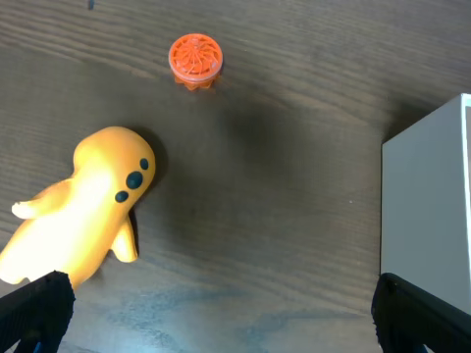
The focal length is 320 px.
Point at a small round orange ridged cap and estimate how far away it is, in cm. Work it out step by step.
Position in the image: (194, 55)
Endpoints: (195, 33), (195, 88)
Size in pixels = 88 - 33 = 55 px
Real size ~ 5.4 cm
Depth = focal length * real size / size in pixels = 320 * 5.4 / 55 = 31.4 cm
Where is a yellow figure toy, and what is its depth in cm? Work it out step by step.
Position in the image: (75, 226)
Endpoints: (27, 277), (153, 158)
Size in pixels = sqrt((153 - 27)**2 + (277 - 158)**2) = 173 px
Real size ~ 11.9 cm
Depth = focal length * real size / size in pixels = 320 * 11.9 / 173 = 22.0 cm
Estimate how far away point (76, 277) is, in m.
0.227
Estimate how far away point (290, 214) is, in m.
0.294
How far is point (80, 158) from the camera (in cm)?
23.8
